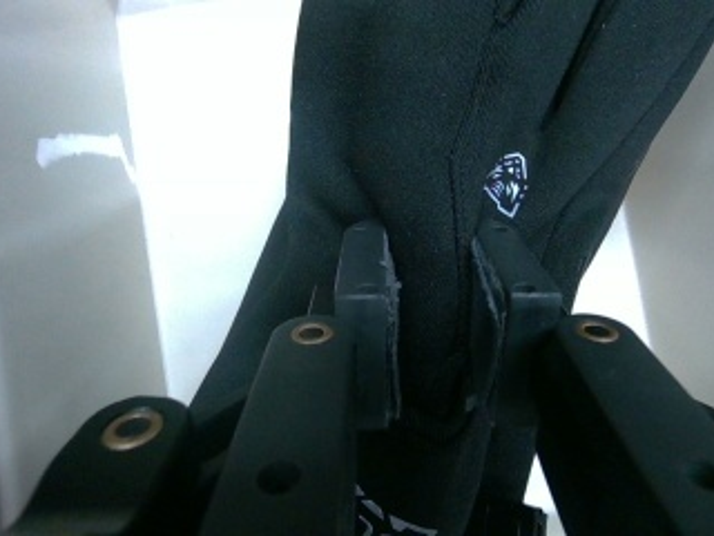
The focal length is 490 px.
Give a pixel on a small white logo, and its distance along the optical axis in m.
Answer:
[505, 184], 0.103 m

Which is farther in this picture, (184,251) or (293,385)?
(184,251)

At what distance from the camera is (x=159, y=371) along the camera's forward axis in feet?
0.562

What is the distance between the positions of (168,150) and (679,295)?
0.192 metres

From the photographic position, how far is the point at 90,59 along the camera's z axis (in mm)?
168

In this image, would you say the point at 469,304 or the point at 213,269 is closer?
the point at 469,304

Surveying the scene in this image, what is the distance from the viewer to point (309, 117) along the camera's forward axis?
0.364 feet

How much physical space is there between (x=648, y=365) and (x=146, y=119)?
6.92 inches

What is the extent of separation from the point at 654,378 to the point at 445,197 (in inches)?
2.08

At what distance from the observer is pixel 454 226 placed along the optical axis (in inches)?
3.92

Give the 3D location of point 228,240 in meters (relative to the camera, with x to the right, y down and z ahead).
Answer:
(-0.045, -0.010, 0.176)

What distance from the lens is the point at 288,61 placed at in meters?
0.182

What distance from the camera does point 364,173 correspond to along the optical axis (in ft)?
0.343

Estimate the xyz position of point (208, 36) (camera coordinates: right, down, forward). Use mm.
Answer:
(-54, -85, 182)

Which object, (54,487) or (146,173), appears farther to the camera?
(146,173)

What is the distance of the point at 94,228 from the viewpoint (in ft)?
0.527

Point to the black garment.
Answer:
(445,135)

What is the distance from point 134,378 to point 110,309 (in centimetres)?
2.5

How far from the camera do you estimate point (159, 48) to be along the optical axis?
0.181m
